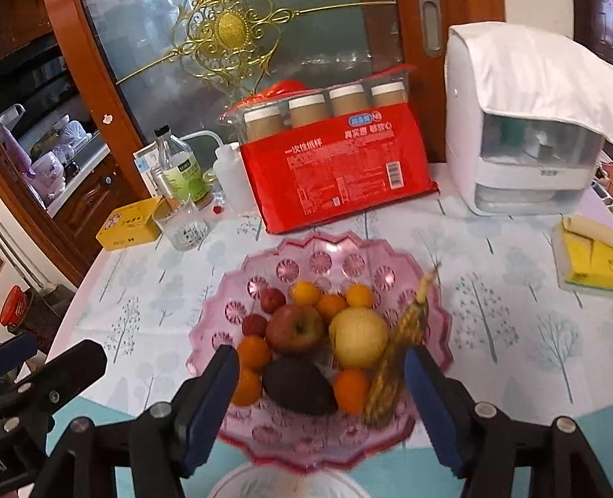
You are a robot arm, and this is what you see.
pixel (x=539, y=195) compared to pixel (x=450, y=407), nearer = pixel (x=450, y=407)
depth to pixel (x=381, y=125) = 414mm
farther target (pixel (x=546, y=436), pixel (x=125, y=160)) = pixel (x=125, y=160)
